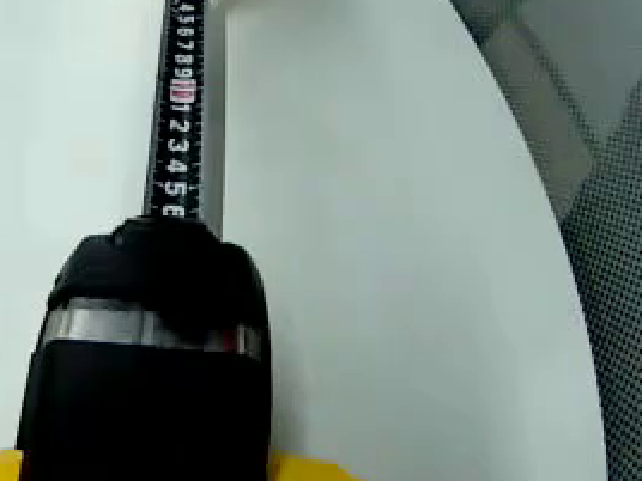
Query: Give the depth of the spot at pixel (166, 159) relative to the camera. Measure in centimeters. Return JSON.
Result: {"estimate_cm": 19.9}
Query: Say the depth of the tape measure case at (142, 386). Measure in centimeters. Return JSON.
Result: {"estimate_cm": 8.2}
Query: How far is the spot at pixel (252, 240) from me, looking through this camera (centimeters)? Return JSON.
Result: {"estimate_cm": 19.6}
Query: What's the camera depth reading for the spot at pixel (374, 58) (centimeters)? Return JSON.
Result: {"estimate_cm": 28.1}
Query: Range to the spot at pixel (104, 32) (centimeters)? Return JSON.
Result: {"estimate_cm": 24.5}
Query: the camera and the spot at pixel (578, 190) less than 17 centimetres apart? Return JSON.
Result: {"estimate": false}
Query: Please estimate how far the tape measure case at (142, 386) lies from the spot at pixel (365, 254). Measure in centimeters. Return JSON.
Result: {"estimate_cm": 13.4}
